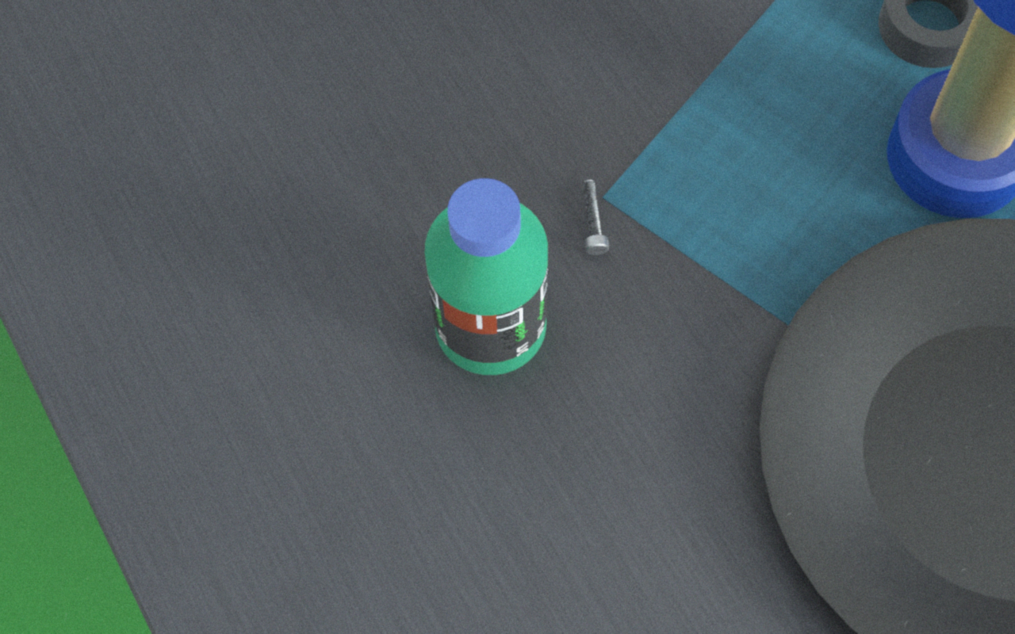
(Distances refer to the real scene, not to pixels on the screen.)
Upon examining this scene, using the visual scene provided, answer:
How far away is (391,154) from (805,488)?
264mm

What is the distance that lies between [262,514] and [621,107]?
27.4 cm

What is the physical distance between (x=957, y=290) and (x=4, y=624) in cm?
99.1

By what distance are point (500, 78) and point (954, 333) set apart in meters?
0.260

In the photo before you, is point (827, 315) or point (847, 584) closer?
point (847, 584)

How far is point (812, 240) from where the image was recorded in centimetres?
76.9

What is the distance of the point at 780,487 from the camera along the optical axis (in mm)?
698

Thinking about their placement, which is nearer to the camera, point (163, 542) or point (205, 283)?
point (163, 542)

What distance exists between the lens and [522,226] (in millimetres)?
665

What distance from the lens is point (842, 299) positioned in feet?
2.420

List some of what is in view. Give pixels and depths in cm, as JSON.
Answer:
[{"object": "bottle", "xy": [488, 278], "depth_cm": 66.3}, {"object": "bolt", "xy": [595, 238], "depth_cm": 75.9}]

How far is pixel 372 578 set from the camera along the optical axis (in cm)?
70.4

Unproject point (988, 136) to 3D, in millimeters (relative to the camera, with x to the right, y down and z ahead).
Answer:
(222, -83, 726)

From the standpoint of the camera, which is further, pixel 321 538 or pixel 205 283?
pixel 205 283

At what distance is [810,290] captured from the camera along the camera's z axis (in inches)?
29.85

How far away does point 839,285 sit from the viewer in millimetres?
738

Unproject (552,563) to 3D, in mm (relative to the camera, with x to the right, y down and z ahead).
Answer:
(20, 111, 706)

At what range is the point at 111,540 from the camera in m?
0.713
